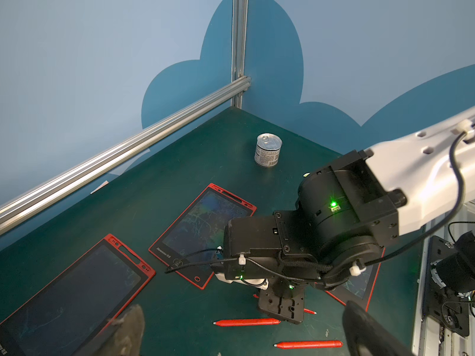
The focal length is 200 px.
the stylus located at 332,343 left/right from fingers = 15.2 centimeters right
the stylus located at 332,343 offset from the fingertips along pointing direction = 13.1 centimeters
